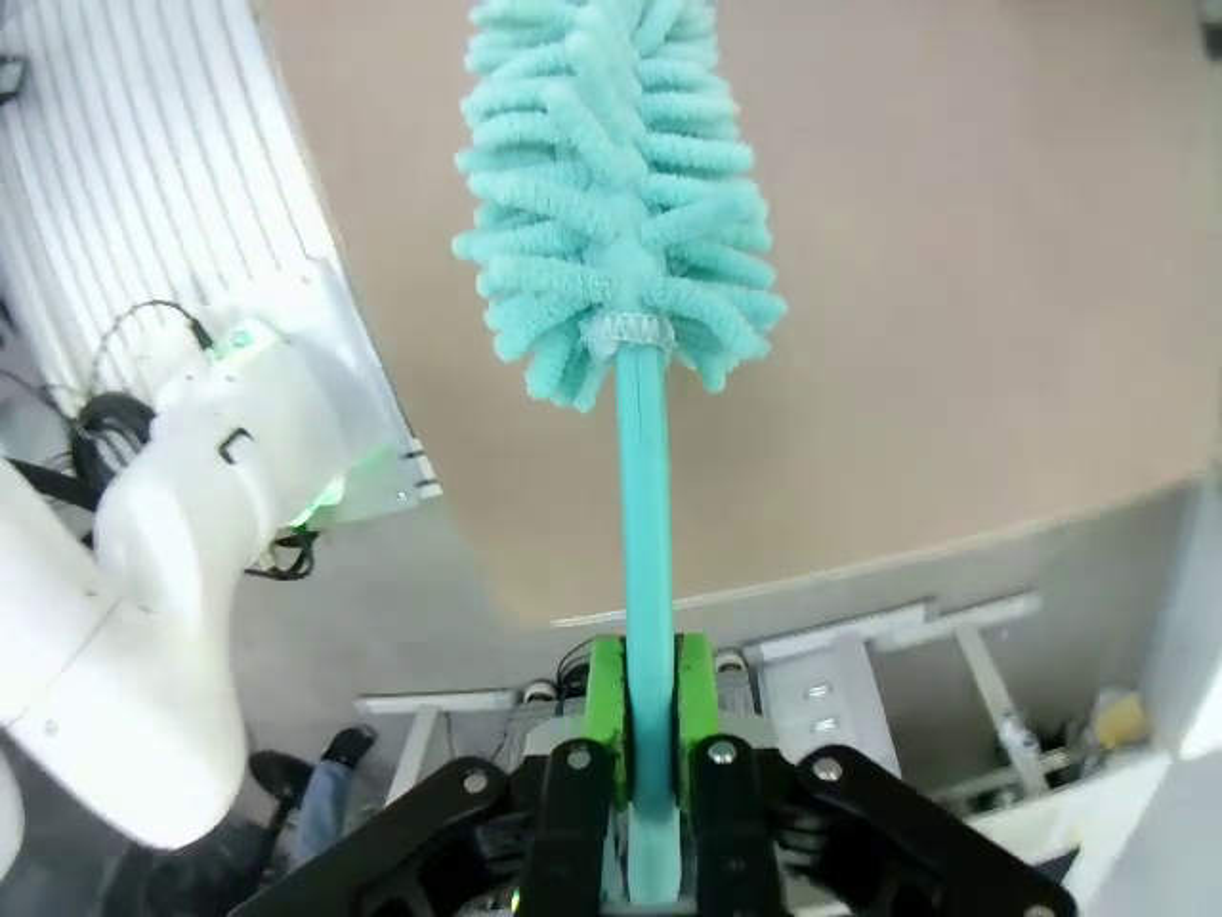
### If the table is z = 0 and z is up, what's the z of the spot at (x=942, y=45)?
0 millimetres.

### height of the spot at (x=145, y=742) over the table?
223 millimetres.

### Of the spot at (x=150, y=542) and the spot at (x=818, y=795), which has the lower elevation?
The spot at (x=150, y=542).

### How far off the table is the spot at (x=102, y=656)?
208 millimetres.

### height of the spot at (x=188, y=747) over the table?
206 millimetres.

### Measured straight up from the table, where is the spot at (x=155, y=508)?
102 millimetres.

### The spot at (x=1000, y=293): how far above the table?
0 millimetres.

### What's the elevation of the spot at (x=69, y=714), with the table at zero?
240 millimetres.

